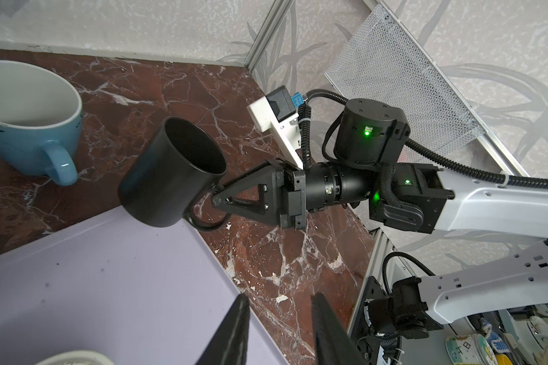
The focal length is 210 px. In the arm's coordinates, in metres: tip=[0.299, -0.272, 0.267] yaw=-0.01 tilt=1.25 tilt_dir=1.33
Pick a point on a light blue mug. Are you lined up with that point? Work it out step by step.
Light blue mug: pixel (36, 139)
Where the gripper would land if lowered vertically: (159, 353)
Gap right in the picture ≈ -0.182 m
Gap up in the picture ≈ 0.146 m
Picture right, in the arm's axes = (cos(yaw), sin(yaw)) = (cos(-0.01), sin(-0.01)) = (1.000, -0.010)
Picture up, in the arm's axes = (-sin(yaw), cos(yaw)) = (0.010, 1.000)
Move = gap right * picture right + gap up * picture up = -0.182 * (1.000, -0.010) + 0.146 * (0.010, 1.000) = (-0.181, 0.148) m
Goal = tip + move = (0.299, -0.272) + (-0.181, 0.148) = (0.118, -0.124) m
Distance to move = sqrt((-0.181)^2 + 0.148^2) = 0.234 m
Lined up (within 0.02 m)? 0.234 >= 0.02, so no
